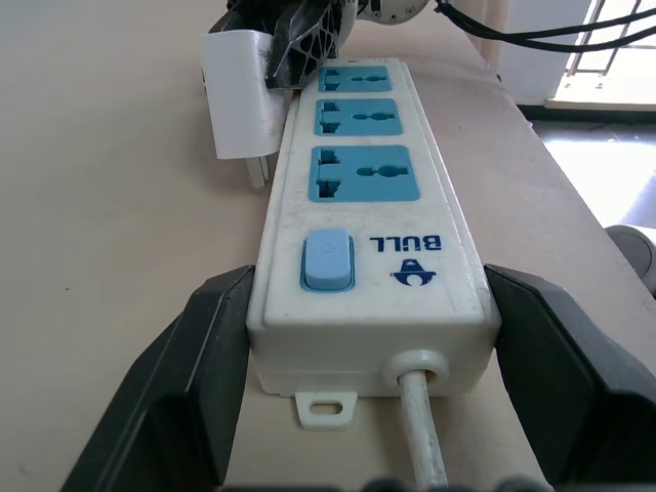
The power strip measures 0.059 m across.
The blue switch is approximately 0.012 m in width.
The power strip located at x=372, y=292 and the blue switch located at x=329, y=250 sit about 0.015 m from each other.
